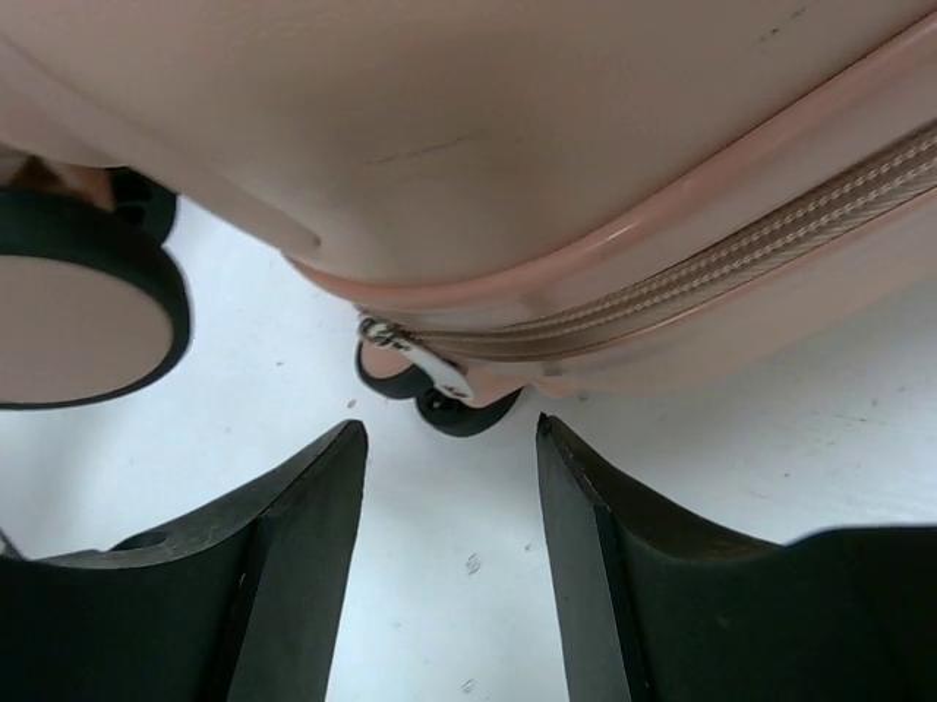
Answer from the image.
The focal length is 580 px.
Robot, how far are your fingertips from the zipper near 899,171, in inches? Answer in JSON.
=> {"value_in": 4.2}
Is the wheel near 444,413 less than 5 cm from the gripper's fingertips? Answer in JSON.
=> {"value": false}
